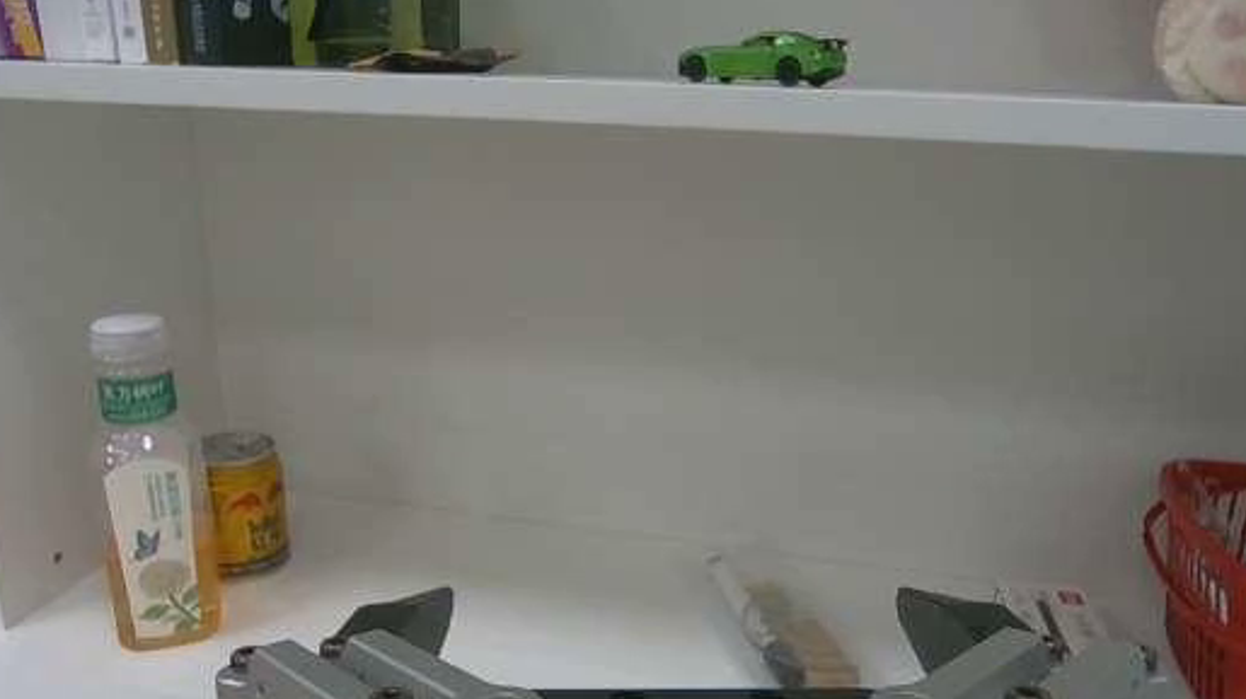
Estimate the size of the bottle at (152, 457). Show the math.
Real size ≈ 20.5 cm
Edge pixels: (139, 315), (169, 643)
Size in pixels = √((169 - 139)² + (643 - 315)²) = 329 px
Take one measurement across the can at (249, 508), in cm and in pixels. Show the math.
Real size ≈ 9.7 cm
Edge pixels: (239, 432), (257, 569)
Size in pixels = √((257 - 239)² + (569 - 432)²) = 138 px
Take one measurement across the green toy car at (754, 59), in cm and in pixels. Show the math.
Real size ≈ 7.9 cm
Edge pixels: (681, 59), (845, 59)
Size in pixels = 845 - 681 = 164 px
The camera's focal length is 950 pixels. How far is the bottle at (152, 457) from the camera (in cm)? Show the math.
Depth = focal length × real size / size in pixels = 950 × 20.5 / 329 = 59.2 cm
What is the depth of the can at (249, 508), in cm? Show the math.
Depth = focal length × real size / size in pixels = 950 × 9.7 / 138 = 66.8 cm
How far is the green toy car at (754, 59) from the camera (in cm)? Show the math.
Depth = focal length × real size / size in pixels = 950 × 7.9 / 164 = 45.8 cm
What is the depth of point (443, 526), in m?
0.756
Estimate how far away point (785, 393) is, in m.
0.687
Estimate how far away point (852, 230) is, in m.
0.642
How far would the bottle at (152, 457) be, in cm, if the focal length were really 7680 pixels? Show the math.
Depth = focal length × real size / size in pixels = 7680 × 20.5 / 329 = 478.5 cm
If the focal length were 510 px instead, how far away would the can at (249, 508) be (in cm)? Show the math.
Depth = focal length × real size / size in pixels = 510 × 9.7 / 138 = 35.8 cm
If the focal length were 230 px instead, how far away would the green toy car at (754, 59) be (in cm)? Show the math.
Depth = focal length × real size / size in pixels = 230 × 7.9 / 164 = 11.1 cm
